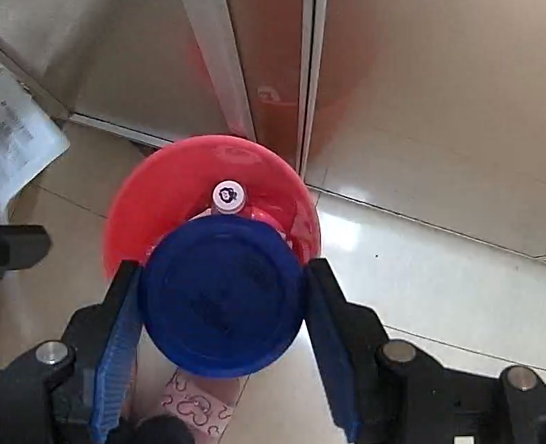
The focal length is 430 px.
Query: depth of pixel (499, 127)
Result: 18.9 cm.
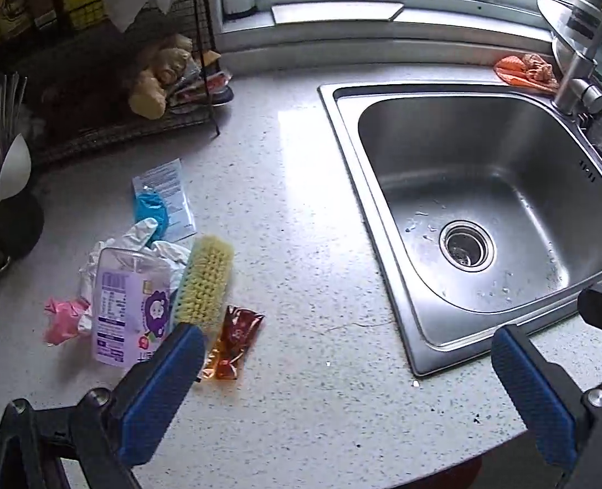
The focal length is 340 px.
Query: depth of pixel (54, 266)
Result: 31.4 cm.
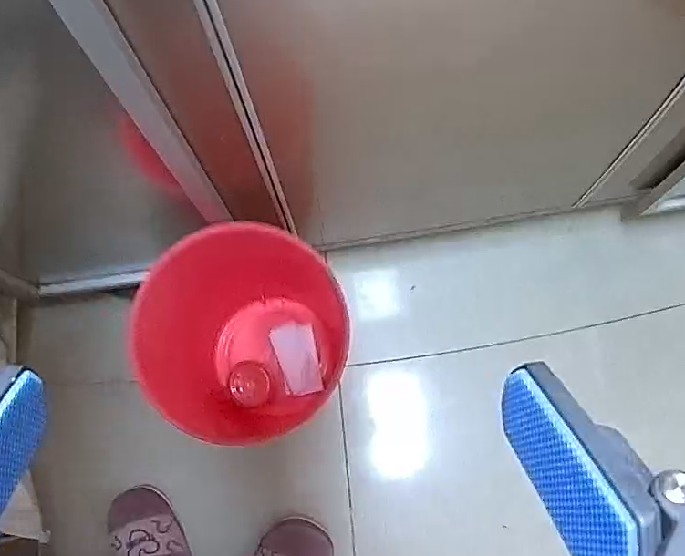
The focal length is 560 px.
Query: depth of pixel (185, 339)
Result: 57.0 cm.
